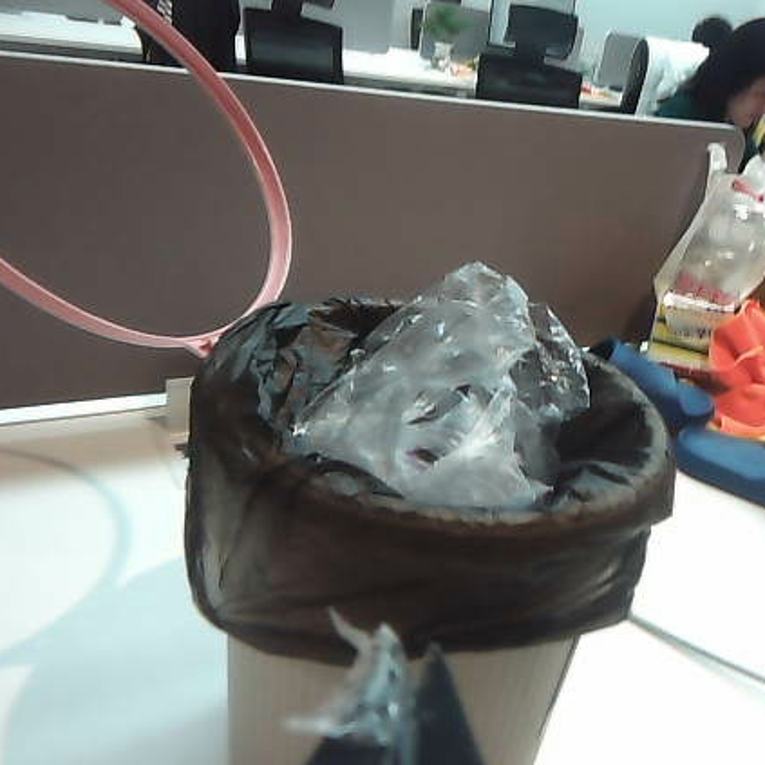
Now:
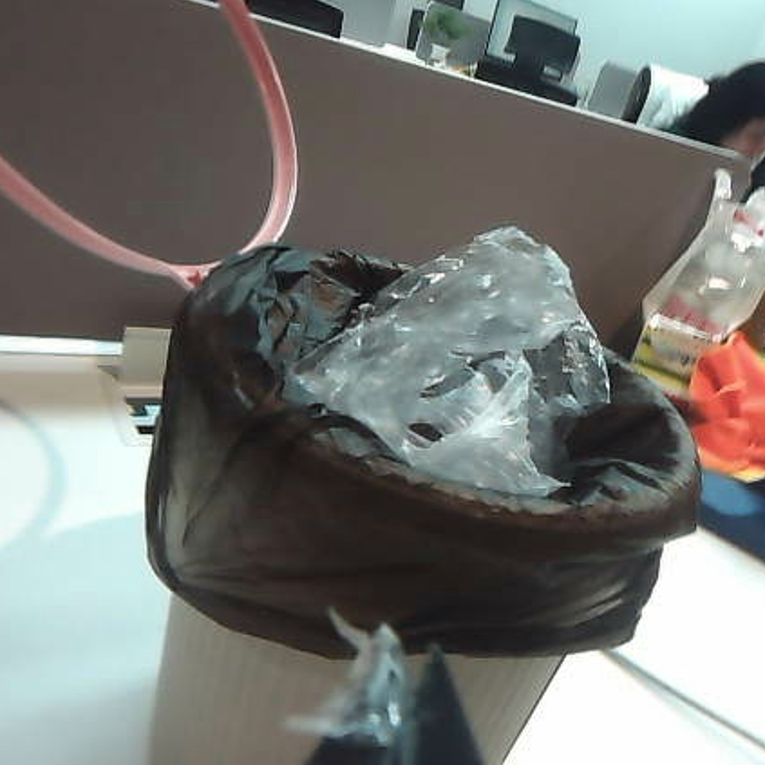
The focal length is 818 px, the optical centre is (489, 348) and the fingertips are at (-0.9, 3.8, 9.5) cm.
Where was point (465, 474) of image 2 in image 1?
[463, 490]
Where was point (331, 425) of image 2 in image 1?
[326, 471]
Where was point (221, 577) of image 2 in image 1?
[255, 611]
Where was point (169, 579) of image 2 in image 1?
[212, 618]
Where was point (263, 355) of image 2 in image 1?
[263, 416]
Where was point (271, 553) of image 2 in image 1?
[292, 586]
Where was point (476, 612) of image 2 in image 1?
[475, 613]
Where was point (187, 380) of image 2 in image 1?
[205, 444]
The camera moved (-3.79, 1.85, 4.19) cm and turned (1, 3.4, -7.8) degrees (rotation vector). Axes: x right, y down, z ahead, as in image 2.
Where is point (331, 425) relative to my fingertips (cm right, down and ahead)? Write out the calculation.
In image 1: (326, 471)
Lens distortion: small
With the camera's turn undone = (326, 471) rotated by (-1, -3.4, 7.8) degrees = (258, 460)
Parallax in x = 258 - 331 = -73 px
Pixels from centre = 258 - 489 = -231 px
Depth = (focal length * move right - pixels from centre * move ahead) / parallax = (818 * (-3.79) - (-231) * 4.19) / (-73) = (-3100.22 - (-967.89)) / (-73) = -2132.33 / (-73) = 29.2 cm
Right of the camera = (x - centre x) * depth / focal length = (331 - 489) * 29.2 / 818 = -5.6 cm
Down from the camera = (y - centre y) * depth / focal length = (425 - 348) * 29.2 / 818 = 2.7 cm
From the fingertips = (right, down, depth) - fingertips = (-5.6, 2.7, 29.2) - (-0.9, 3.8, 9.5) = (-4.7, -1.1, 19.7) cm
If I closed now, would that point be between the fingertips? no
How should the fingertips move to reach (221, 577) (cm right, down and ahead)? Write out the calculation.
In image 1: (255, 611)
Lens distortion: small
With the camera's turn undone = (255, 611) rotated by (-1, -3.4, 7.8) degrees = (164, 594)
Parallax in x = 164 - 221 = -57 px
Pixels from centre = 164 - 489 = -325 px
Depth = (focal length * move right - pixels from centre * move ahead) / parallax = (818 * (-3.79) - (-325) * 4.19) / (-57) = (-3100.22 - (-1361.75)) / (-57) = -1738.47 / (-57) = 30.5 cm
Right of the camera = (x - centre x) * depth / focal length = (221 - 489) * 30.5 / 818 = -10.0 cm
Down from the camera = (y - centre y) * depth / focal length = (577 - 348) * 30.5 / 818 = 8.5 cm
From the fingertips = (right, down, depth) - fingertips = (-10.0, 8.5, 30.5) - (-0.9, 3.8, 9.5) = (-9.1, 4.7, 21.0) cm
If I closed now, would that point be between the fingertips? no
